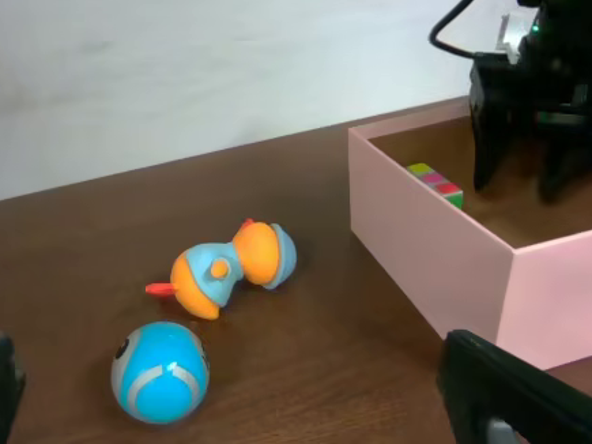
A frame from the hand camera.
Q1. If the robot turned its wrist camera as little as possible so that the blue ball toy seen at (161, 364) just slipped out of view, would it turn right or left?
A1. Right

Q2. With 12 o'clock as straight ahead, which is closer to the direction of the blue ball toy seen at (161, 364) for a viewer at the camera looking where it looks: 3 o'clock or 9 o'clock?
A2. 9 o'clock

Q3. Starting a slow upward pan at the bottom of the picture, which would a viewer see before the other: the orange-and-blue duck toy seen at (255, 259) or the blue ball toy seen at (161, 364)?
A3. The blue ball toy

